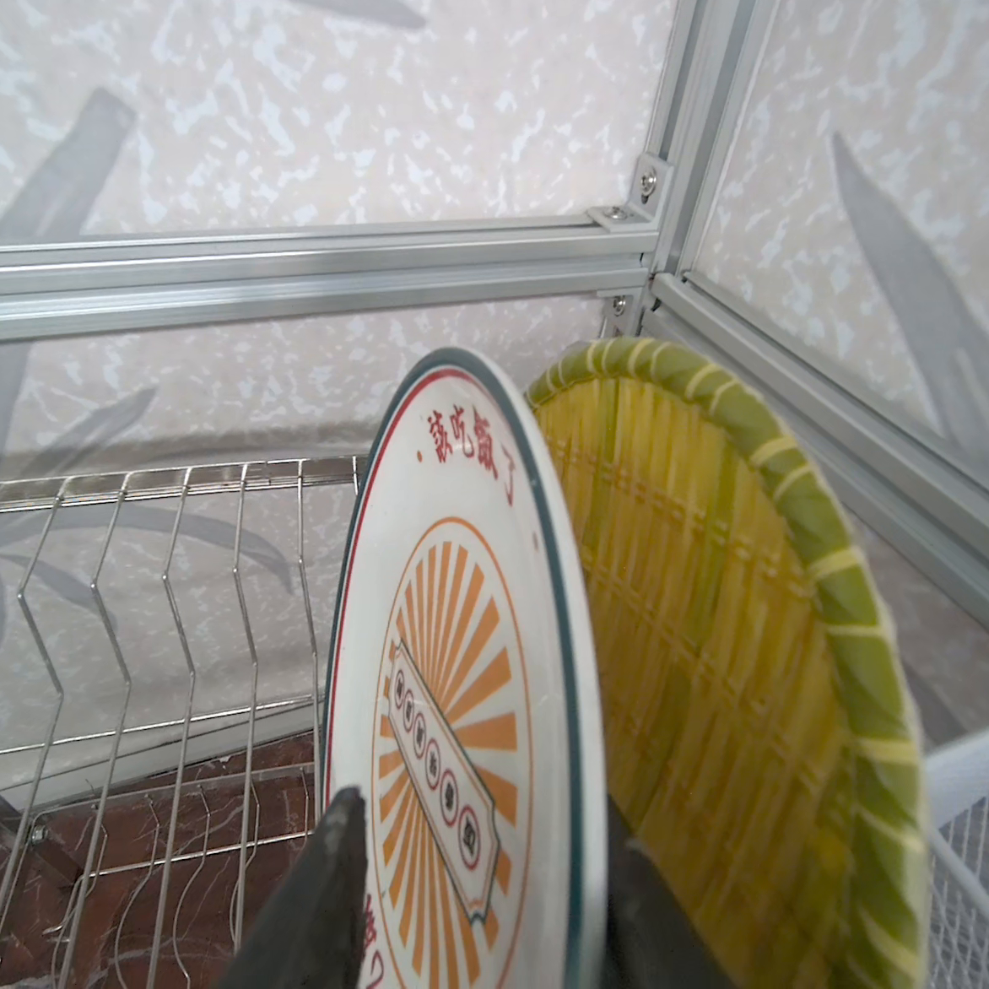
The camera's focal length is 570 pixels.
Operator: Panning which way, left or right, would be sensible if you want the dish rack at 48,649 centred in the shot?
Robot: Left.
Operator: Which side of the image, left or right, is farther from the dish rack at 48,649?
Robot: Right.
